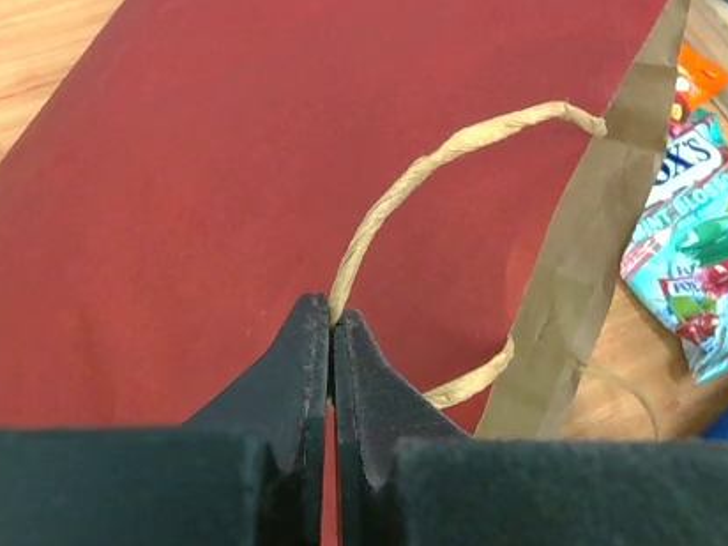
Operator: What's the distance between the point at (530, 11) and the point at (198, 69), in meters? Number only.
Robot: 0.135
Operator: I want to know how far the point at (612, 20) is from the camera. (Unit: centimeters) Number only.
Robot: 23.9
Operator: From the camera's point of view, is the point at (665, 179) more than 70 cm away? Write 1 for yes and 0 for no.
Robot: 0
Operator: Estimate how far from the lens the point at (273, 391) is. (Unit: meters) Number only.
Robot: 0.093
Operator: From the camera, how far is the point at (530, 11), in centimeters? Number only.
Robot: 25.0
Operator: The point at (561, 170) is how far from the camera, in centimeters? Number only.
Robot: 20.3
